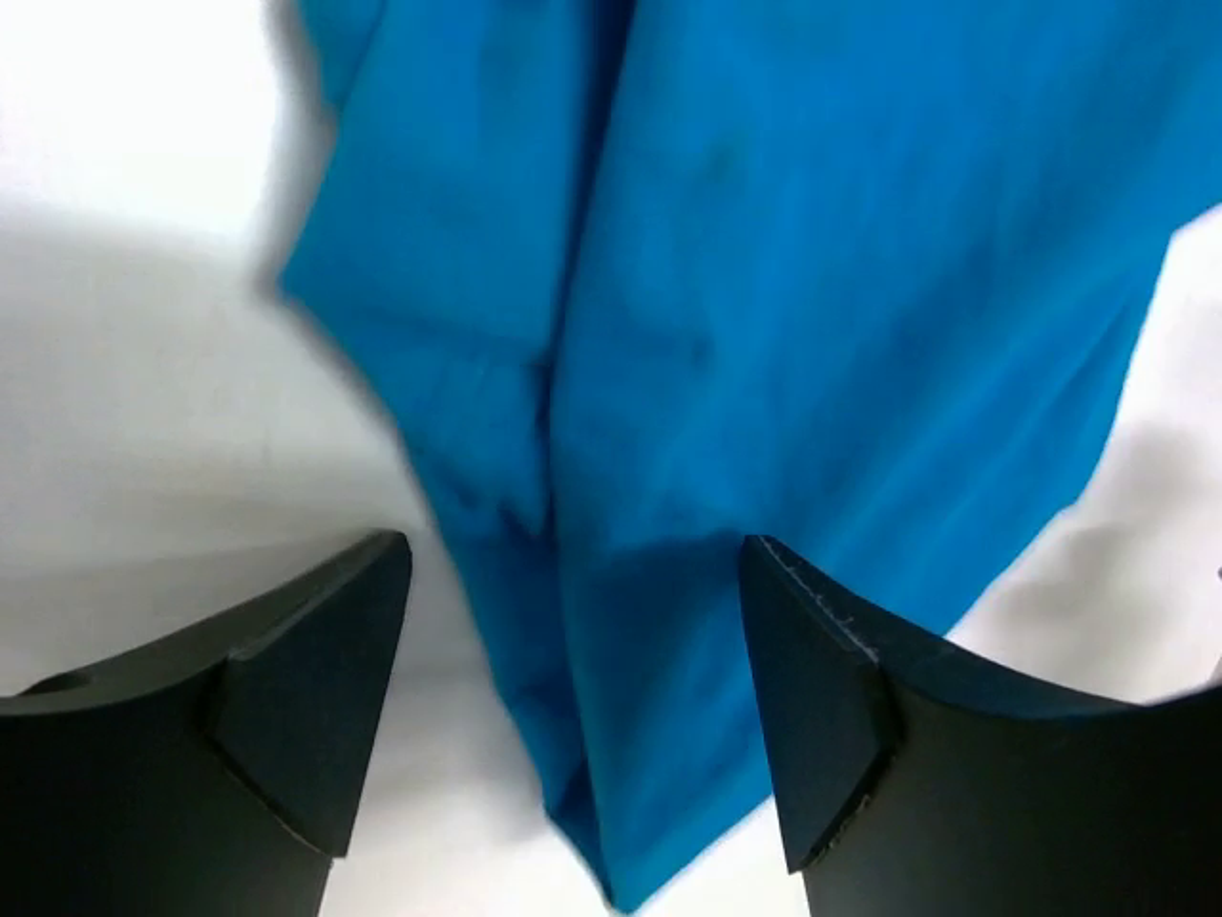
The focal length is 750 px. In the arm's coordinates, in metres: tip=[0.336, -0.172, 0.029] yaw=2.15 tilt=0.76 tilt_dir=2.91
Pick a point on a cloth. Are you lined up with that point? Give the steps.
Cloth: at (575, 652)
Spot straight below the gripper: (569, 550)
Error right in the image ≈ -0.002 m
Error up in the image ≈ -0.020 m
Image right, in the arm's axes = (cos(yaw), sin(yaw)) = (cos(2.15), sin(2.15)) = (-0.547, 0.837)
Image up, in the arm's axes = (-sin(yaw), cos(yaw)) = (-0.837, -0.547)
Move = error right × image right + error up × image up = -0.002 × (-0.547, 0.837) + (-0.020) × (-0.837, -0.547) = (0.018, 0.009) m
New position = tip + move = (0.336, -0.172) + (0.018, 0.009) = (0.354, -0.163) m
Length of the move = √(0.018² + 0.009²) = 0.02012 m
Lined up (within 0.02 m)? 0.02012 ≥ 0.02, so no
